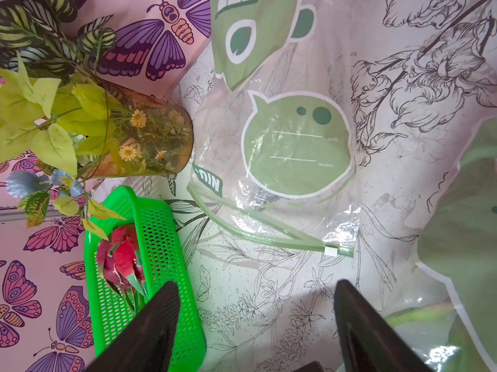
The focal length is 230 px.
Distance from the claw tips to the green tray located at (148, 212) is estimated at 41.5 cm.
